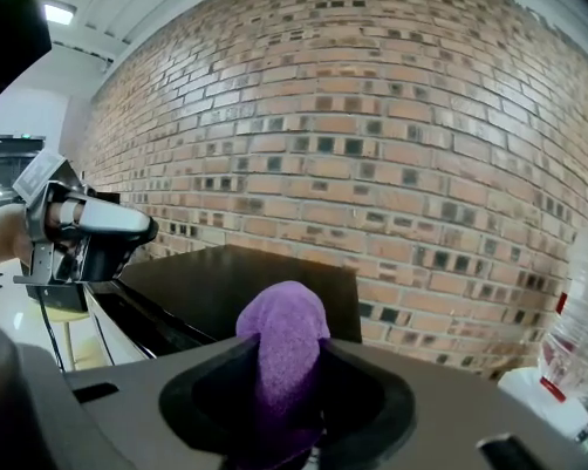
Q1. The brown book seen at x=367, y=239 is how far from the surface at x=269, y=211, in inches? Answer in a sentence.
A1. This image doesn't seem to have a brown book in it.

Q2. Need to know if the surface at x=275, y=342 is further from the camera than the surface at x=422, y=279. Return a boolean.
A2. False

